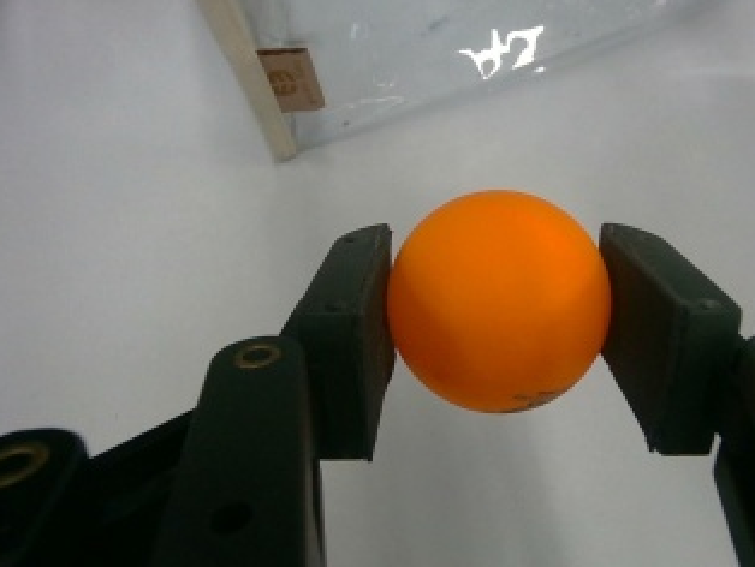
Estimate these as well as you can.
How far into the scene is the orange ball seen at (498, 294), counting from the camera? about 0.09 m
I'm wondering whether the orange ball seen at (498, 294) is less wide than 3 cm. no
